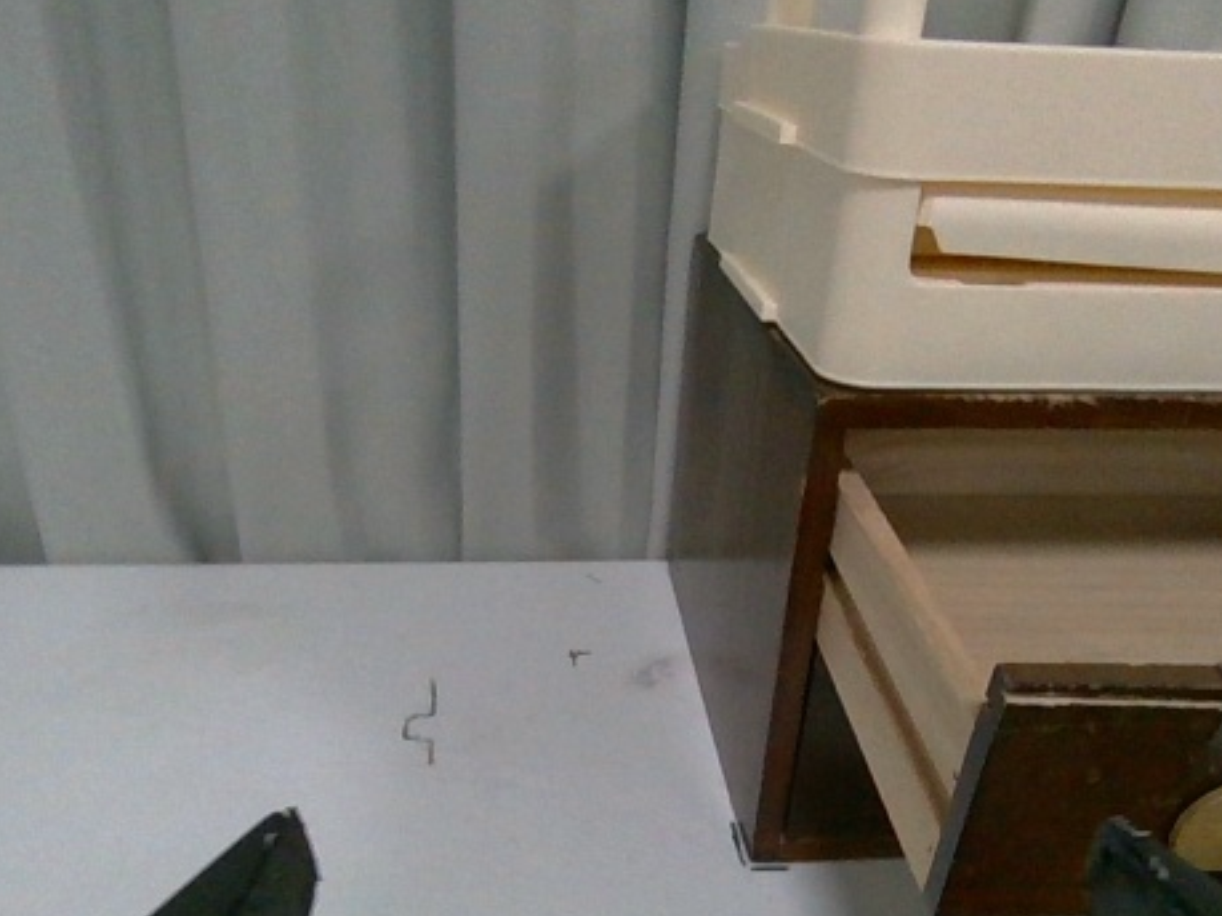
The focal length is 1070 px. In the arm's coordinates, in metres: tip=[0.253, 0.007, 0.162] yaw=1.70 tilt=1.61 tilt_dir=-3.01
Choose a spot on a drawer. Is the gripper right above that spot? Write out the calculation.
Drawer: at (1074, 800)
Where the gripper would land: below the image
Offset right in the image ≈ 0.116 m
Offset up in the image ≈ 0.126 m
Image right, in the arm's axes = (cos(yaw), sin(yaw)) = (cos(1.70), sin(1.70)) = (-0.129, 0.992)
Image up, in the arm's axes = (-sin(yaw), cos(yaw)) = (-0.992, -0.129)
Move = offset right * image right + offset up * image up = 0.116 * (-0.129, 0.992) + 0.126 * (-0.992, -0.129) = (-0.140, 0.099) m
Target = tip + move = (0.253, 0.007) + (-0.140, 0.099) = (0.113, 0.106) m
Distance to move = sqrt((-0.140)^2 + 0.099^2) = 0.171 m
Lined up (within 0.02 m)? 0.171 >= 0.02, so no
